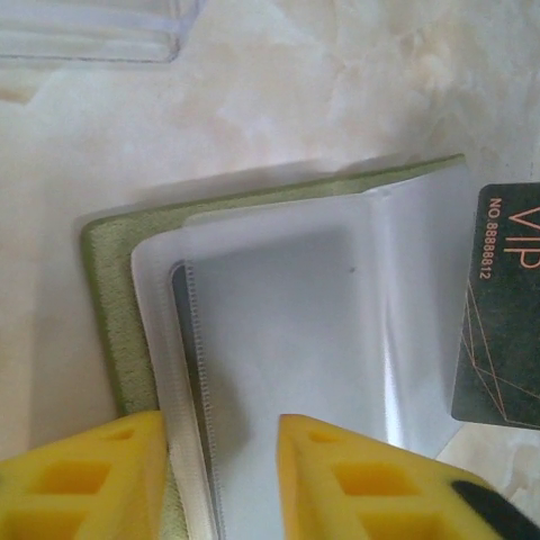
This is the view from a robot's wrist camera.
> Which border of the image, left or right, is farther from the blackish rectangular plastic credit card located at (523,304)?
left
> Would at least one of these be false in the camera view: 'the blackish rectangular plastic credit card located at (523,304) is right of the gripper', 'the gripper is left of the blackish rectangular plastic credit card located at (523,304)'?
no
